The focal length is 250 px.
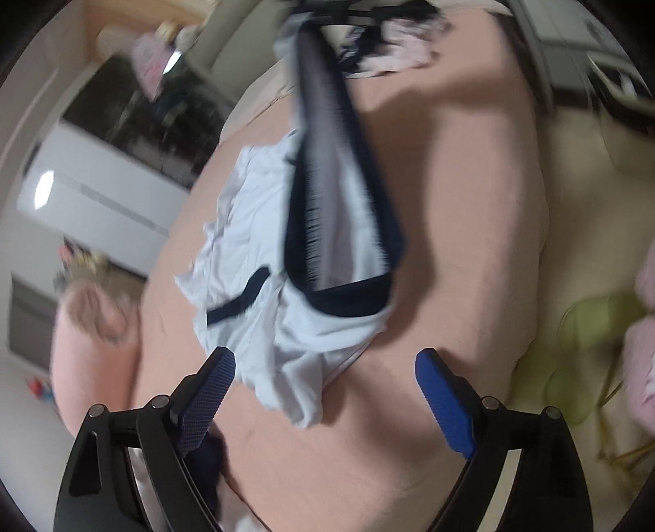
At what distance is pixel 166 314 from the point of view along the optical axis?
56.7cm

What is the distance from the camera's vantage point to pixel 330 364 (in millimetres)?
148

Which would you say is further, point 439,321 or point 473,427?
point 439,321

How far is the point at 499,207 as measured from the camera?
116 mm

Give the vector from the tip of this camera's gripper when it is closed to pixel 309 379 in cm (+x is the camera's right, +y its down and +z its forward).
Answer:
(-0.9, 2.4, 1.1)

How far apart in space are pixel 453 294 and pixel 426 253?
32 millimetres

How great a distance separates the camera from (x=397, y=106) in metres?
0.219

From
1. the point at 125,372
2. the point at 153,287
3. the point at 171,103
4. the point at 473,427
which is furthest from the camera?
the point at 171,103

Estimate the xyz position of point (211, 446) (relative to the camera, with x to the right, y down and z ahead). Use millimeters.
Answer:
(-121, 177, 207)

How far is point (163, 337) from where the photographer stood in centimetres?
51.3

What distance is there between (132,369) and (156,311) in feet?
0.992

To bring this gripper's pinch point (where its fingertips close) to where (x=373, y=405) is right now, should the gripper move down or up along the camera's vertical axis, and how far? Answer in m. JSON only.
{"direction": "down", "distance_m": 0.035}

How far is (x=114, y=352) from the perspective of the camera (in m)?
0.674

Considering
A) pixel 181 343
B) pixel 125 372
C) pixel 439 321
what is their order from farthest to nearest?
pixel 125 372 > pixel 181 343 > pixel 439 321

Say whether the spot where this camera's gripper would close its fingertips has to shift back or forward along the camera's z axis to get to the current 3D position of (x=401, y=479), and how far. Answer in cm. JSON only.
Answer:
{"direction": "back", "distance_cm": 3.5}

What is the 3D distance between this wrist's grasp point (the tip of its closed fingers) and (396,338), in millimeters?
40

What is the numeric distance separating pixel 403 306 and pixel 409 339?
2.0 cm

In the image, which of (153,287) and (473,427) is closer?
(473,427)

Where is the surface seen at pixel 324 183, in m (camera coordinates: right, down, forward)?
(0.000, -0.051, 0.125)

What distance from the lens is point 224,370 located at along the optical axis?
0.100 metres

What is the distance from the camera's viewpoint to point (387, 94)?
24.3 centimetres

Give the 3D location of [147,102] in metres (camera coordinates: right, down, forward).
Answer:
(-1.677, -1.684, 1.469)

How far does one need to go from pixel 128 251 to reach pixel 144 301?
0.998m

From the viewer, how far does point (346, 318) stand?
12.2 centimetres

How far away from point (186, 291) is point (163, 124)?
2.320 meters

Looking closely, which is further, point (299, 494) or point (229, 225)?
point (229, 225)

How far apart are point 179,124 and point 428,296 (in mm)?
2654
